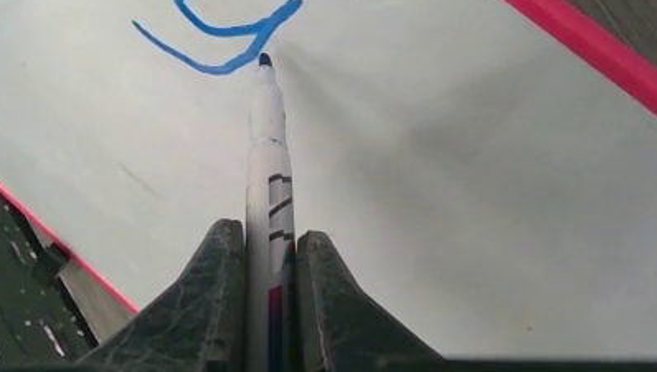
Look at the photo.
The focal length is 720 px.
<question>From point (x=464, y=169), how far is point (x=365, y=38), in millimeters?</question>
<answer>41 mm</answer>
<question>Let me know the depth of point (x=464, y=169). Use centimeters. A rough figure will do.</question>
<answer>18 cm</answer>
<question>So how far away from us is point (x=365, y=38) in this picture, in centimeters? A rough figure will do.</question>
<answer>17 cm</answer>
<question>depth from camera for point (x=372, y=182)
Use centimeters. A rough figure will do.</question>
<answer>20 cm</answer>
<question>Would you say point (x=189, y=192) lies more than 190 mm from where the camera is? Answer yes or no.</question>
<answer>Yes</answer>
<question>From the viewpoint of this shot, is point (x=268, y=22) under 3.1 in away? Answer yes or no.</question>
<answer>No</answer>
